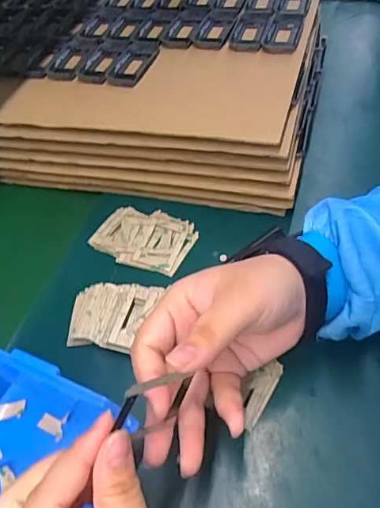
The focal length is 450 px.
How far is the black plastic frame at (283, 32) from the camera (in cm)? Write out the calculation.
Edges: (263, 50), (303, 18)
Actual size ≈ 5.7 cm
Size in the image = √((303 - 263)² + (50 - 18)²) = 51 px
Distance = focal length × actual size / size in the image = 450 × 5.7 / 51 = 50.3 cm
